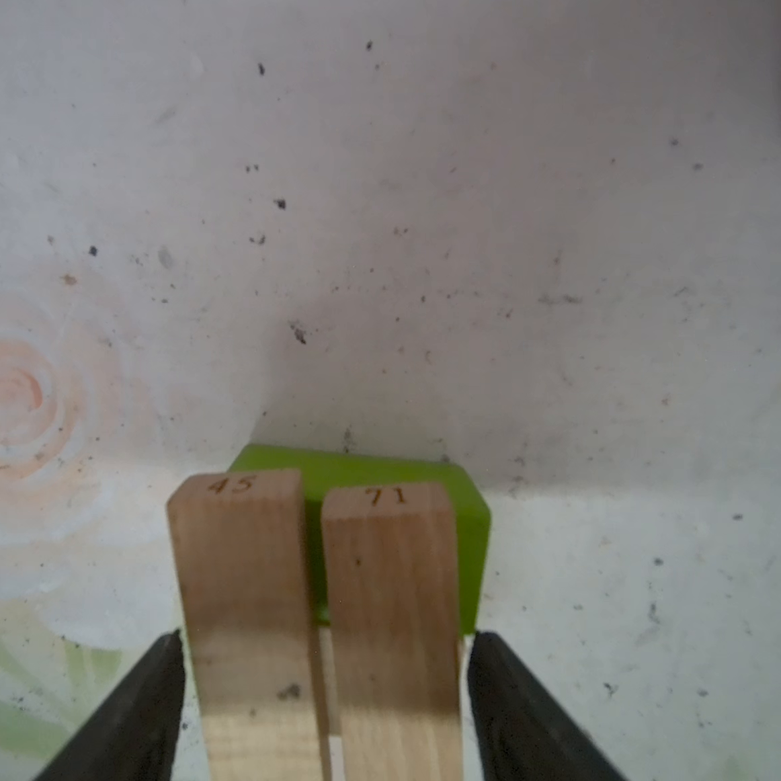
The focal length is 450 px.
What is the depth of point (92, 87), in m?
0.113
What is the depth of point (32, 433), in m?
0.132
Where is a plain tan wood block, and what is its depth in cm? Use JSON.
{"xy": [234, 513], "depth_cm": 8.1}
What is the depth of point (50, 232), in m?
0.120
